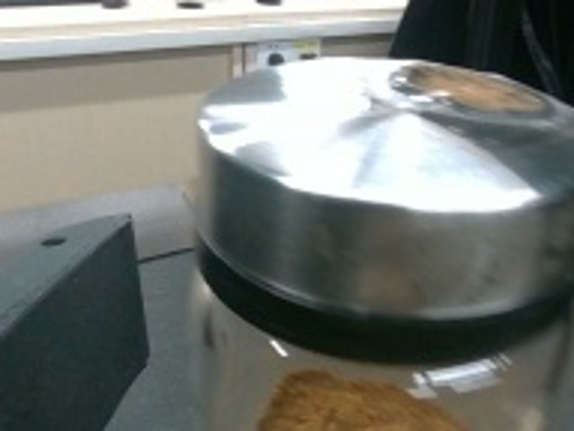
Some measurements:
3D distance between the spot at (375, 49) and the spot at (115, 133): 0.69 meters
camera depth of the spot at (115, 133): 1.57 meters
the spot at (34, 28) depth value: 1.44 meters
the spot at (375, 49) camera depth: 1.71 meters
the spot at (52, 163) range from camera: 1.55 meters
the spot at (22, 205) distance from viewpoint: 1.57 meters
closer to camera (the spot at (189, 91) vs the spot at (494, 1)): the spot at (494, 1)
